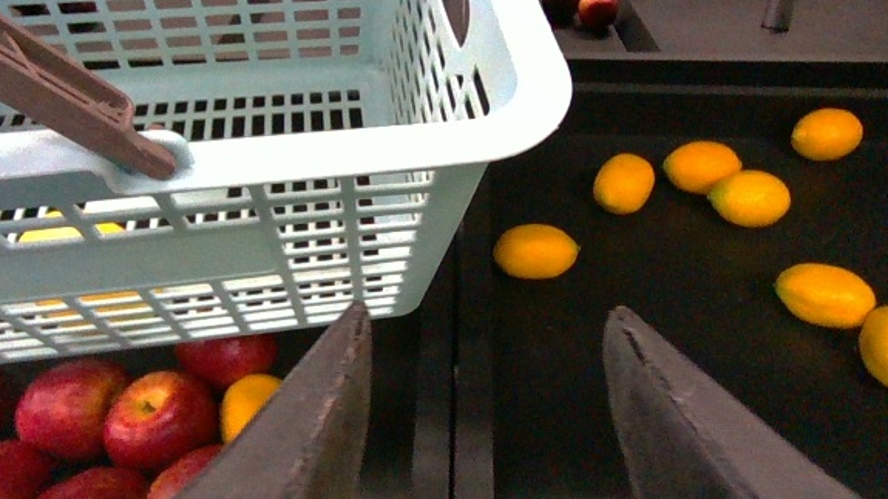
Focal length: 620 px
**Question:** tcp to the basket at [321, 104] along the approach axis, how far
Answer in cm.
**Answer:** 34.3 cm in the pointing direction.

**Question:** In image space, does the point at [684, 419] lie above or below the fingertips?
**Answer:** The point at [684, 419] appears below the fingertips in the camera image.

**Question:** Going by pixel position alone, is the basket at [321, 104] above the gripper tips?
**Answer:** Yes.

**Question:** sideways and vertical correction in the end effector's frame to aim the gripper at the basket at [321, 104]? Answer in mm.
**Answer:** The gripper should go 91 mm to the left and 102 mm down.

